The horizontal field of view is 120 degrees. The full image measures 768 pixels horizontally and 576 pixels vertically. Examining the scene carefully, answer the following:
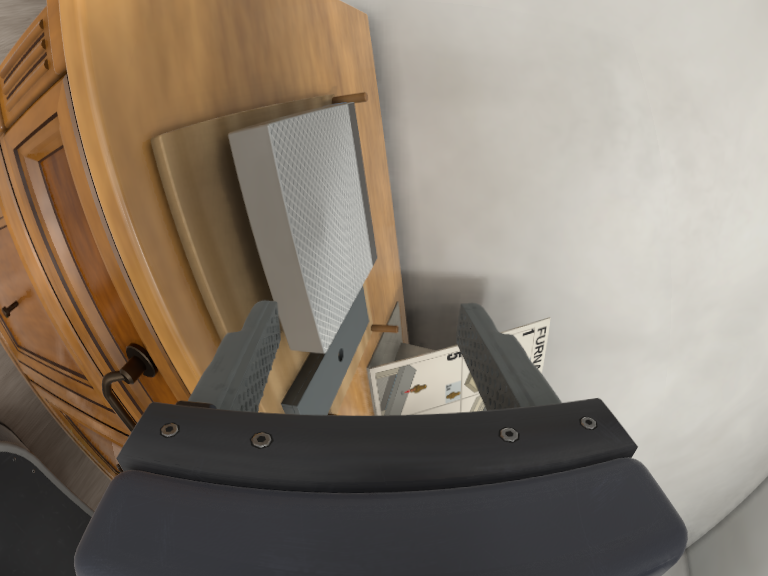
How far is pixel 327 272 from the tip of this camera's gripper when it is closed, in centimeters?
8.9

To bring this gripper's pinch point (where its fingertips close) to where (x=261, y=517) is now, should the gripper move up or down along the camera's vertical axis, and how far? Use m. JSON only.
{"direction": "down", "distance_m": 0.021}

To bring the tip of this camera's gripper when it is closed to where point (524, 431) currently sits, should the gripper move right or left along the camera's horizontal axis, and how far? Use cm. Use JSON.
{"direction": "right", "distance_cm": 3.6}

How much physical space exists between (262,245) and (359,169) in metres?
0.13

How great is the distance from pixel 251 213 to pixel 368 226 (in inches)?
5.64

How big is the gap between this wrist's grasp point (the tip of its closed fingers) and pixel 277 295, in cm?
8.6

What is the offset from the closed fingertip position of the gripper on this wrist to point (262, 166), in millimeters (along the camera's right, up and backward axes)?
(-58, 79, -16)

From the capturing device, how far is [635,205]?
0.52m

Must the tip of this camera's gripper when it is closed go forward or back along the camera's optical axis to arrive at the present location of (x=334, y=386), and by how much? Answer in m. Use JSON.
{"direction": "forward", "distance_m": 0.161}

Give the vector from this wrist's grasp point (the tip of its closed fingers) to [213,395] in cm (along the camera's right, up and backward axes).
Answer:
(-4.2, -1.5, 7.0)

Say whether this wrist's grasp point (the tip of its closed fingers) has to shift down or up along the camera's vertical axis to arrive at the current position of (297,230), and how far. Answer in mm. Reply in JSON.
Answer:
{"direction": "up", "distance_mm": 48}

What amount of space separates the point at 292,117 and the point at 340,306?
13.7cm

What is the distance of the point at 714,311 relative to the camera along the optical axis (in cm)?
55.9

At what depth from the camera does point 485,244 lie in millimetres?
631

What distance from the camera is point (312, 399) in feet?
0.92

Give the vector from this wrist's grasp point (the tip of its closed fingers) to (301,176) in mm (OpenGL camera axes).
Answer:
(-41, 80, -39)

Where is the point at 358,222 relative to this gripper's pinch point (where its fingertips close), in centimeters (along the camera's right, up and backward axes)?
(-1.5, 6.9, -13.6)

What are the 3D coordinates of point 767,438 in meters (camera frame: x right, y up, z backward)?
(1.328, -0.521, -0.681)

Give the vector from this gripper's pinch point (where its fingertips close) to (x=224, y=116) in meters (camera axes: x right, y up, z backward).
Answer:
(-0.089, 0.118, -0.025)

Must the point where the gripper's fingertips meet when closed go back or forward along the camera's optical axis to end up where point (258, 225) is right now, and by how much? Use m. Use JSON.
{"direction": "forward", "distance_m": 0.036}
